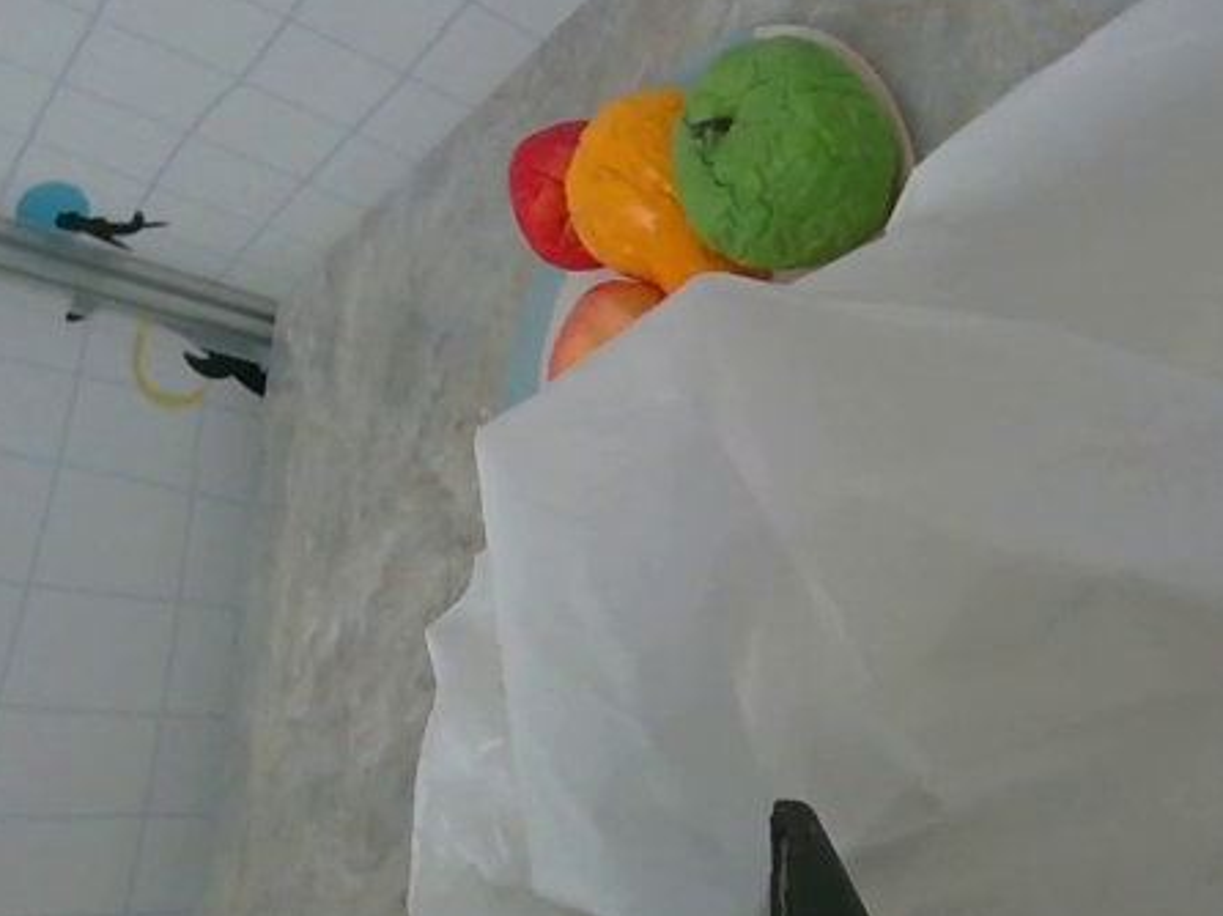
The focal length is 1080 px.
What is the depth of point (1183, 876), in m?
0.20
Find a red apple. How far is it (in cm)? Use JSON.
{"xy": [544, 154], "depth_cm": 42.0}
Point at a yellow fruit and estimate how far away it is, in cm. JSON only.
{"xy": [629, 220], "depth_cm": 37.1}
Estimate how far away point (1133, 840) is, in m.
0.20
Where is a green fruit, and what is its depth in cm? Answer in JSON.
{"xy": [788, 146], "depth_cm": 30.9}
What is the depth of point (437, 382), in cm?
59.6
